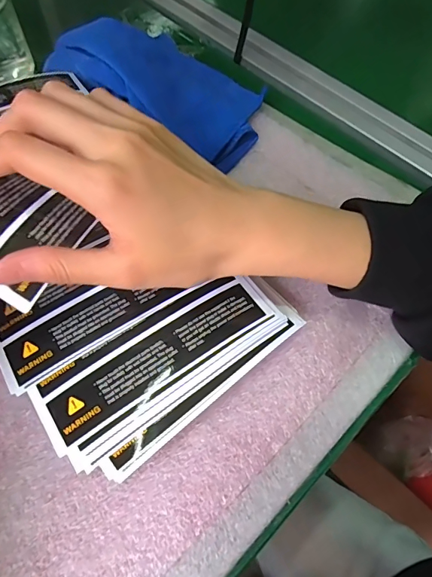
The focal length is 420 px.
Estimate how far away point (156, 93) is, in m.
0.321
